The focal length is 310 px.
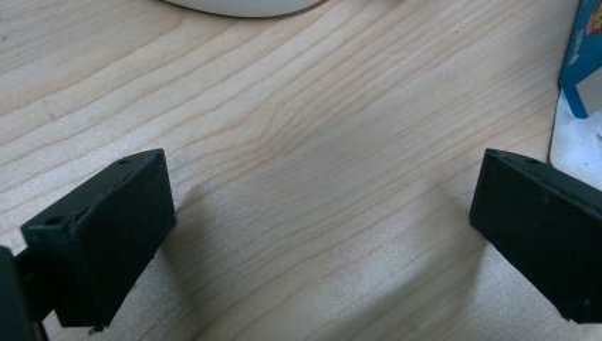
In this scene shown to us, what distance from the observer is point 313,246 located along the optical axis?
9.4cm

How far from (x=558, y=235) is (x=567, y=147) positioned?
0.213 feet

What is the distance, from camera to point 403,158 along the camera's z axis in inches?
4.15

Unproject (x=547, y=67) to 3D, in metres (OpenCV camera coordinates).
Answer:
(0.098, -0.041, 0.121)

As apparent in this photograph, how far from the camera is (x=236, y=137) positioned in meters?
0.107

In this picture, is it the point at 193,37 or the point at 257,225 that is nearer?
the point at 257,225

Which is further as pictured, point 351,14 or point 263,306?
point 351,14

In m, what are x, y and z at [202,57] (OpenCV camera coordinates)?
(-0.039, -0.044, 0.120)

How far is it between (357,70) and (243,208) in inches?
2.67

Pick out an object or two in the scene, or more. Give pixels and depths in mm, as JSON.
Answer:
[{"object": "snack packet", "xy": [582, 64], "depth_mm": 109}]

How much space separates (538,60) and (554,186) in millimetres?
87

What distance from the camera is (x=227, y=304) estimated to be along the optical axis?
8.7 centimetres

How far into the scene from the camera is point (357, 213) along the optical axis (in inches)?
3.85

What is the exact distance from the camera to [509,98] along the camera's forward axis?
0.115 meters

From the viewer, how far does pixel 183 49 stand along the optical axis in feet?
0.398

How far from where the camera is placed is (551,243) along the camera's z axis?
0.064 m

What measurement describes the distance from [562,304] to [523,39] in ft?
0.366

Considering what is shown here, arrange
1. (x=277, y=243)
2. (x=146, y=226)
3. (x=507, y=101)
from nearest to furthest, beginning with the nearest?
(x=146, y=226) < (x=277, y=243) < (x=507, y=101)
